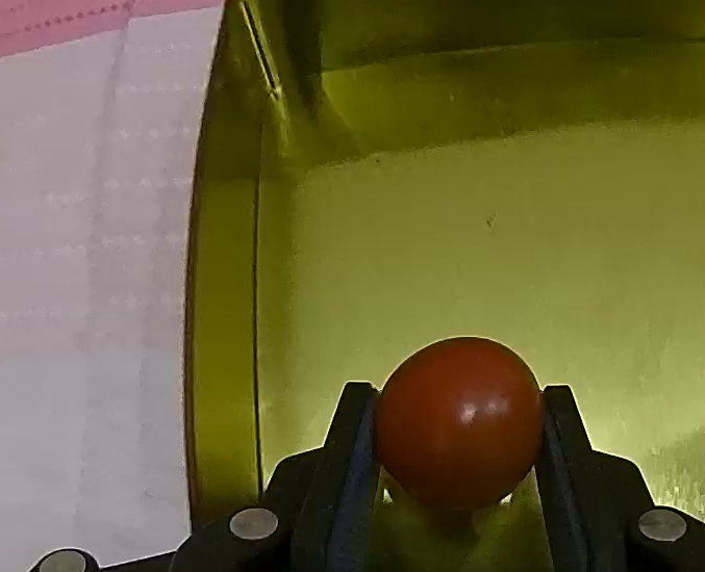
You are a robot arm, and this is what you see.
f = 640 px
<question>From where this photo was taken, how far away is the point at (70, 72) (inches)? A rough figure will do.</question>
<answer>9 inches</answer>
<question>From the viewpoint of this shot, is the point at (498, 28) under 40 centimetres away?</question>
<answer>yes</answer>
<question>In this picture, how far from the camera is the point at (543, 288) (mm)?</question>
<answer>163 millimetres</answer>
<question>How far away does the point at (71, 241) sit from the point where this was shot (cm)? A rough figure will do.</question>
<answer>19 centimetres</answer>
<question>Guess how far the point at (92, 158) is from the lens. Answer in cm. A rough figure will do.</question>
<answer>20 centimetres</answer>
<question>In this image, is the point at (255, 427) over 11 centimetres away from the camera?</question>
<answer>yes</answer>
